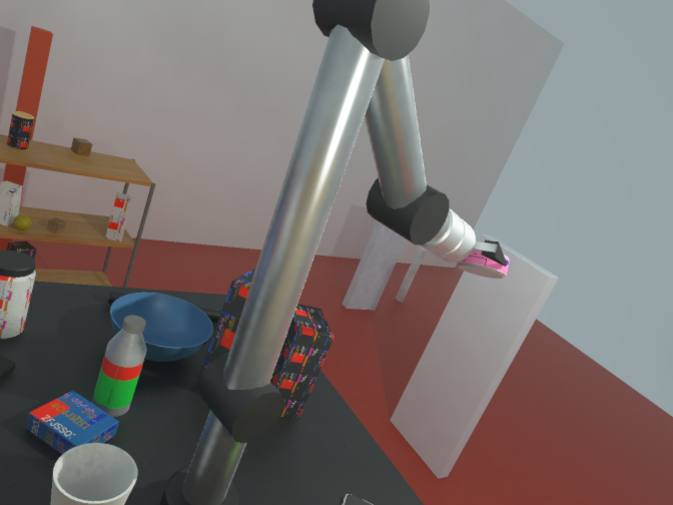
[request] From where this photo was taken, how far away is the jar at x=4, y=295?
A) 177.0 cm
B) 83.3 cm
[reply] B)
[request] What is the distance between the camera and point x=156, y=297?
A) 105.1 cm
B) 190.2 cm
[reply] A)
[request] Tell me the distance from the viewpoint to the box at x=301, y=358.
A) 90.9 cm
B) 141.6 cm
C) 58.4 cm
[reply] A)
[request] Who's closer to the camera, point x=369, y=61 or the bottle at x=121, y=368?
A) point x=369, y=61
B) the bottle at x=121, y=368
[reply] A)
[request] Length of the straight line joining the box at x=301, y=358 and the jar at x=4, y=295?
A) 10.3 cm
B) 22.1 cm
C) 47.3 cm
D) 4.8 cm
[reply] C)
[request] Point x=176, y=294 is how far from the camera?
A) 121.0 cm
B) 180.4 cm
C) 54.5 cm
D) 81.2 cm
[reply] A)
